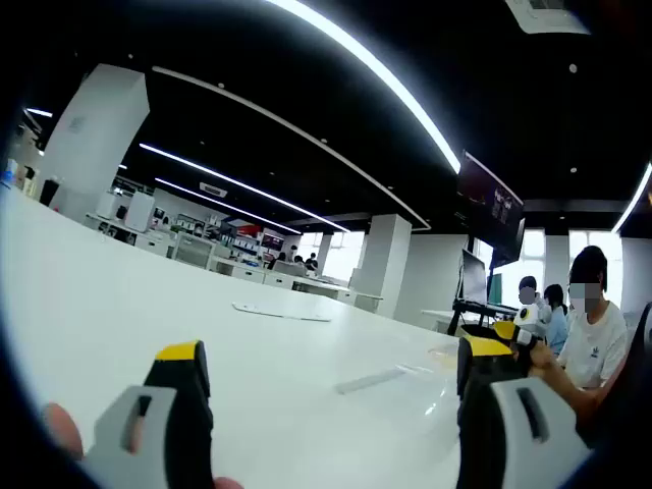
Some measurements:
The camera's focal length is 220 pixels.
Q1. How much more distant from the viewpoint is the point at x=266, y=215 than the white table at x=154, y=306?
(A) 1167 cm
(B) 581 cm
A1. (B) 581 cm

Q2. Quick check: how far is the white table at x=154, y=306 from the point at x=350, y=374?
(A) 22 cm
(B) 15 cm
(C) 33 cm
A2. (C) 33 cm

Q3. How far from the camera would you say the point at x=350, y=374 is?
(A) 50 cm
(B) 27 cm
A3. (B) 27 cm

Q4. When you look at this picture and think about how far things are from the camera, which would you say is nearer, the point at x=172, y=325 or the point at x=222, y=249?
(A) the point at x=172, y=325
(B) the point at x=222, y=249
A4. (A) the point at x=172, y=325

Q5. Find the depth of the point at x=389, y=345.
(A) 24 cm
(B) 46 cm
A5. (B) 46 cm

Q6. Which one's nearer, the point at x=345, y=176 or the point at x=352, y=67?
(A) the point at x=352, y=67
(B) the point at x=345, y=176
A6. (A) the point at x=352, y=67

